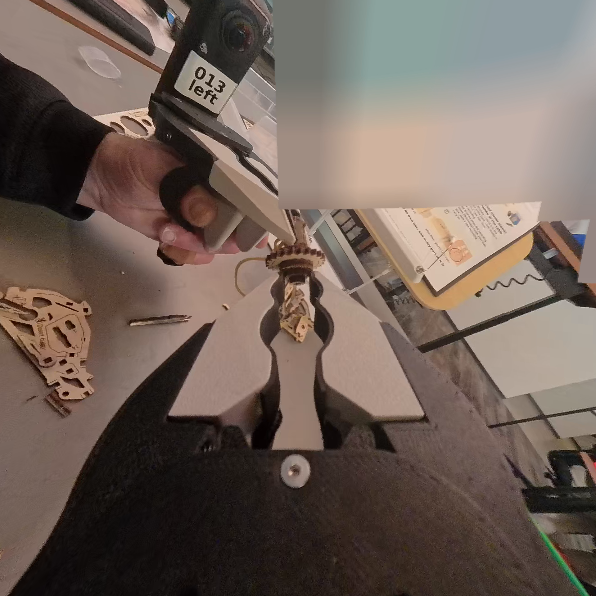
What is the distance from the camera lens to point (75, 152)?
0.619 ft

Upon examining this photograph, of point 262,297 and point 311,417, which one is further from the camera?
point 311,417

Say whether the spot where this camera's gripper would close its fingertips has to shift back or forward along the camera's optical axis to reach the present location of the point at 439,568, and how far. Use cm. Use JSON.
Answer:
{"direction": "back", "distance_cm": 11.4}

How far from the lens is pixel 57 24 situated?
35.7 centimetres

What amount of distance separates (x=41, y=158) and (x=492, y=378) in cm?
528.9

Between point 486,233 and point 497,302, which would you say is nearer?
point 486,233

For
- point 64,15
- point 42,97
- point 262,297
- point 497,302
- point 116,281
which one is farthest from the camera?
point 497,302

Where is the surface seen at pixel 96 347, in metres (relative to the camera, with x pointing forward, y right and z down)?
(0.203, -0.164, 0.040)

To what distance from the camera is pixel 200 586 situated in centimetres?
3.7

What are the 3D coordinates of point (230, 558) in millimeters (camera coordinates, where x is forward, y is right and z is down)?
(39, -11, 41)

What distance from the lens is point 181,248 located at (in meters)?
0.213

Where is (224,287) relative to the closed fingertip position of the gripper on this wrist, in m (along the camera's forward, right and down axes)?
(0.176, -0.097, 0.002)

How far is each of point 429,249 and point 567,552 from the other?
3.109 m

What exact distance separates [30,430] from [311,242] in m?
0.461

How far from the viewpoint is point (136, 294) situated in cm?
24.6

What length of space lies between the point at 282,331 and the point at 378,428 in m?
0.304

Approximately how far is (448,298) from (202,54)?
39.0cm

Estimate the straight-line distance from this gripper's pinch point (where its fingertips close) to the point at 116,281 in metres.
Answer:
0.194

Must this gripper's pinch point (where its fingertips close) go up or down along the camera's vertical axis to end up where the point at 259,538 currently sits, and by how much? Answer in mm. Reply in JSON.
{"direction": "down", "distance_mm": 54}

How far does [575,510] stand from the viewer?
1579 millimetres

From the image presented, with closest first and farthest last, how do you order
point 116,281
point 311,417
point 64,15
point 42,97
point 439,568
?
1. point 439,568
2. point 42,97
3. point 116,281
4. point 311,417
5. point 64,15

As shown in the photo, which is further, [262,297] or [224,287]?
[224,287]

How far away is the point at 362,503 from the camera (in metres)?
0.045

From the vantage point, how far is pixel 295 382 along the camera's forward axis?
33.1cm

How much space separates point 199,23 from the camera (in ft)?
0.535

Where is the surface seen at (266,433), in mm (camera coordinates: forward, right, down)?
(260, -33, 140)

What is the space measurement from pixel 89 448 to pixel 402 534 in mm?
216
